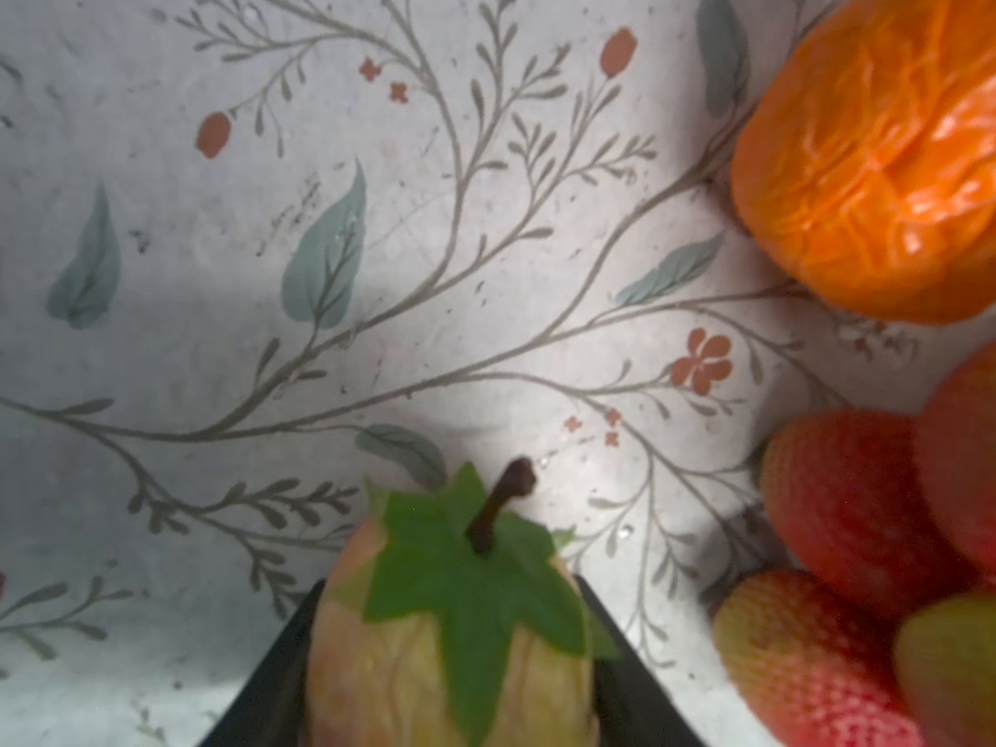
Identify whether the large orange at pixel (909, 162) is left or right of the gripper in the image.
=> right
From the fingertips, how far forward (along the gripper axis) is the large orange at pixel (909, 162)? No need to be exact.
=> 1 cm
